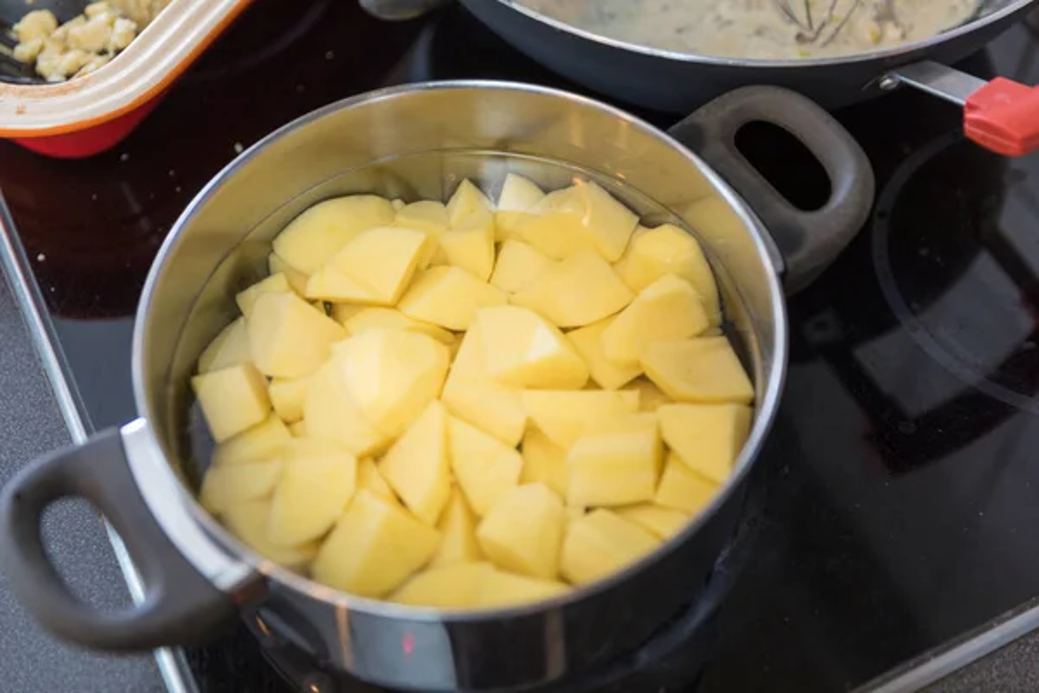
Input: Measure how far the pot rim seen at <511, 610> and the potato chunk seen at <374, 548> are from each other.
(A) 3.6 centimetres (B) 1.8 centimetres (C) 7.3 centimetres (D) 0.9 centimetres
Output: C
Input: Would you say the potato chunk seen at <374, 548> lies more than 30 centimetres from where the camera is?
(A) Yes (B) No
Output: A
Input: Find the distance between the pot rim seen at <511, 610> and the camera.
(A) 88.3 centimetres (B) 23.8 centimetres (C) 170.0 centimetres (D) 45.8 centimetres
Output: D
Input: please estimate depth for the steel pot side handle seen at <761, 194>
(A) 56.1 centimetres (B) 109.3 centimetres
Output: A
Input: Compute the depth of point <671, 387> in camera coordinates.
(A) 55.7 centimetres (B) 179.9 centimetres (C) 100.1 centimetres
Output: A
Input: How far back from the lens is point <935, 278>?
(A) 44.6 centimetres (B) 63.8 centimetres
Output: B
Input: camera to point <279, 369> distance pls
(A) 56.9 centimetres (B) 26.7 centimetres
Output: A
